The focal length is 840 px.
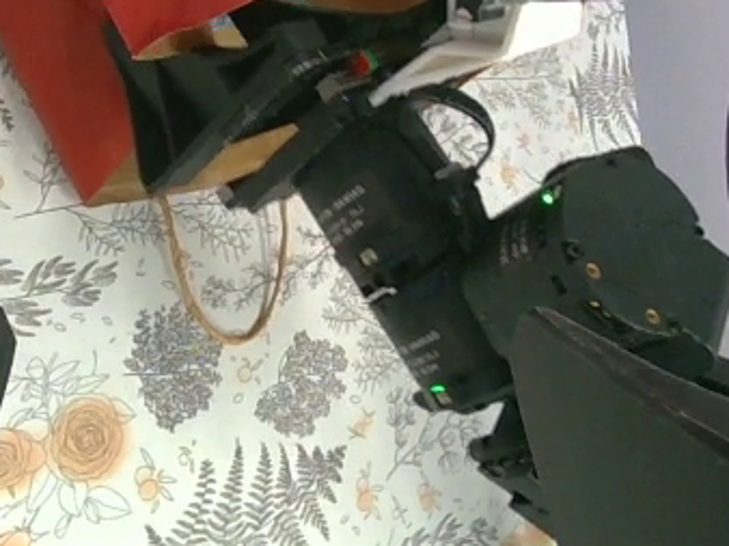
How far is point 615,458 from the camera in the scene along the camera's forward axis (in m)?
0.11

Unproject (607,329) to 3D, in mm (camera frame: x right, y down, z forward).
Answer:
(67, 15, 244)

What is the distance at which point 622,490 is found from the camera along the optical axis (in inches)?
4.34

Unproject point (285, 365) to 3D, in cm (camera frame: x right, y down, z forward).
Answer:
(-4.6, 5.2, 48.2)

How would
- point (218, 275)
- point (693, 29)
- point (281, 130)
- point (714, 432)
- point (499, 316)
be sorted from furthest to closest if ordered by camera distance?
point (693, 29) → point (218, 275) → point (281, 130) → point (499, 316) → point (714, 432)

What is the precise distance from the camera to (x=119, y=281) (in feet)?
1.33

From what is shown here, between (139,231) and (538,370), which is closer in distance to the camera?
(538,370)

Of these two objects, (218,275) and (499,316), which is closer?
(499,316)

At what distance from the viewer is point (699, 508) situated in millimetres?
91

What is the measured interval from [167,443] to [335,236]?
17.0cm

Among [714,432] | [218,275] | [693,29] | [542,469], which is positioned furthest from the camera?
[693,29]

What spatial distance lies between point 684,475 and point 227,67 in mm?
226

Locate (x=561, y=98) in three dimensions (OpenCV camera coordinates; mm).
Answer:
(166, -150, 724)

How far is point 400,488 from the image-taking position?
0.55m

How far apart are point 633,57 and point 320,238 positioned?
0.53 m

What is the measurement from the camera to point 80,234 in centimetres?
39.1

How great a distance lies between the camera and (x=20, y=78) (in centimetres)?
35.4

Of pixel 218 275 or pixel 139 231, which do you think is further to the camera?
pixel 218 275

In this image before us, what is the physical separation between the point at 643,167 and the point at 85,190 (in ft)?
0.78

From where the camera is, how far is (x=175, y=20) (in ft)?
0.79

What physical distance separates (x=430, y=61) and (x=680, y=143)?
2.174ft

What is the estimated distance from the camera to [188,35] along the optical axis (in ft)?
0.97

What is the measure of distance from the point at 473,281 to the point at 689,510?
191mm
